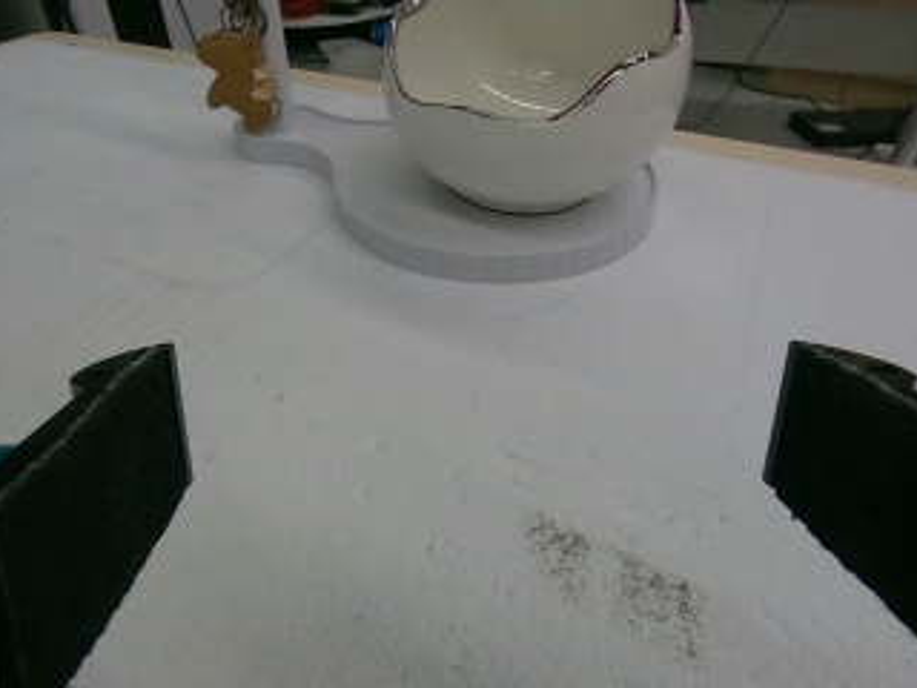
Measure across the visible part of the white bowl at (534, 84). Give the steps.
Actual size: about 12.0 cm
Edges: (391, 106), (680, 106)
Size in pixels = 680 - 391 = 289 px
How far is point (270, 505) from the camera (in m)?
0.192
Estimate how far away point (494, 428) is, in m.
0.213
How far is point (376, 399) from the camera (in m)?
0.224
